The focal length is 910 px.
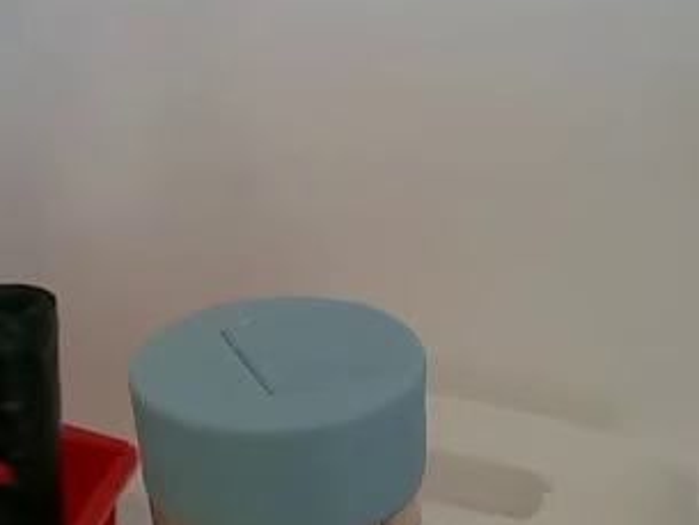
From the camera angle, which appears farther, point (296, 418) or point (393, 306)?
point (393, 306)

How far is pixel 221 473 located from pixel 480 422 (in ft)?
1.113

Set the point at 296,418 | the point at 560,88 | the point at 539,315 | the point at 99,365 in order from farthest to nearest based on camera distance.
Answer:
the point at 99,365, the point at 539,315, the point at 560,88, the point at 296,418

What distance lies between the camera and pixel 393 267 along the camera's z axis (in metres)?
0.489

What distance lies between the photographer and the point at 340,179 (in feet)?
1.563

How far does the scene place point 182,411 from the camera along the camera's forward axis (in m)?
0.118

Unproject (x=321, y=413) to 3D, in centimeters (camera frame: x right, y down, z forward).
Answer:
(-0.4, 2.0, 11.8)

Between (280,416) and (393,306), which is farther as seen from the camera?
(393,306)

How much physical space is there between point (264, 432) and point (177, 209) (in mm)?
395

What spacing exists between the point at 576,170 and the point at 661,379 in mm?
122

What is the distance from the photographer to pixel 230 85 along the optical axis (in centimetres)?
46.8

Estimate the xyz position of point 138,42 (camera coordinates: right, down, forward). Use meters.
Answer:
(-0.110, -0.114, 0.467)

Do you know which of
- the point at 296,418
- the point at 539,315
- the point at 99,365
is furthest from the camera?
the point at 99,365

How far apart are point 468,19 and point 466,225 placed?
0.336ft

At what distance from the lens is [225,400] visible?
0.121 metres

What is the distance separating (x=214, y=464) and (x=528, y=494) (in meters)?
0.356

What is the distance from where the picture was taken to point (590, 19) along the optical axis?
431mm

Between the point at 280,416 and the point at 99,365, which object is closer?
the point at 280,416

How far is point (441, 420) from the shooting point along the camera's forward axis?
44.6 centimetres

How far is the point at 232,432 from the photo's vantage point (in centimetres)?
11.4

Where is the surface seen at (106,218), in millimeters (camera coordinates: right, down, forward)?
(-138, -24, 504)

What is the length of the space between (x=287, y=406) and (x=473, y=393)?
1.312 ft

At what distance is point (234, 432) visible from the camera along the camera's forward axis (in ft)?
0.374
